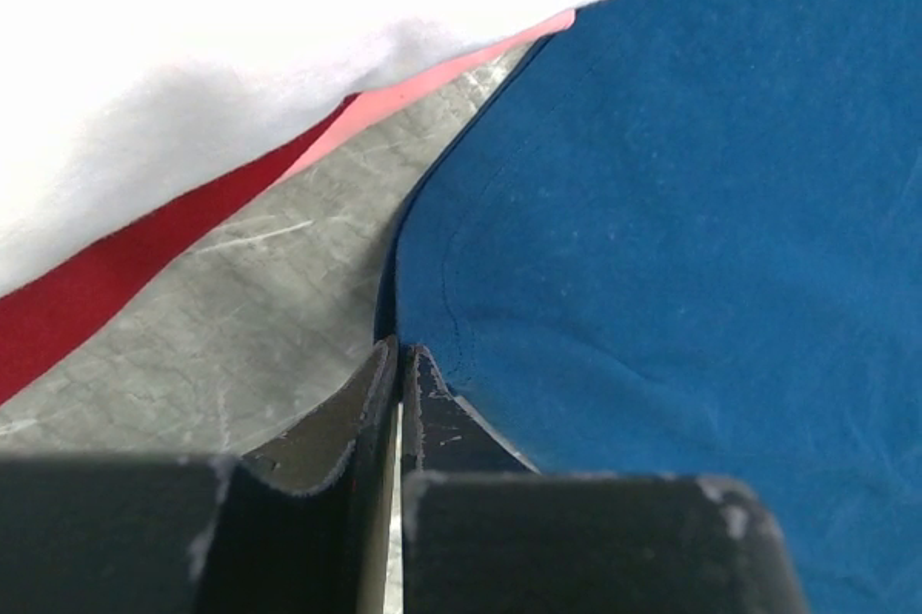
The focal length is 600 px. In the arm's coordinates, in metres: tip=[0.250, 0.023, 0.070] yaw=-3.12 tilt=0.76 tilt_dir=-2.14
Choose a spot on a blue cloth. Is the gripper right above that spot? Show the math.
Blue cloth: pixel (656, 262)
Spot straight below the gripper: (324, 294)
Error right in the picture ~ 0.146 m
Error up in the picture ~ -0.002 m
Picture right, in the arm's axes = (cos(yaw), sin(yaw)) = (cos(-3.12), sin(-3.12)) = (-1.000, -0.022)
Picture up, in the arm's axes = (-sin(yaw), cos(yaw)) = (0.022, -1.000)
Move = error right * picture right + error up * picture up = 0.146 * (-1.000, -0.022) + (-0.002) * (0.022, -1.000) = (-0.146, -0.001) m
Target = tip + move = (0.250, 0.023) + (-0.146, -0.001) = (0.104, 0.022) m
Distance to move = sqrt((-0.146)**2 + (-0.001)**2) = 0.146 m
Lined up (within 0.02 m)? 0.146 >= 0.02, so no
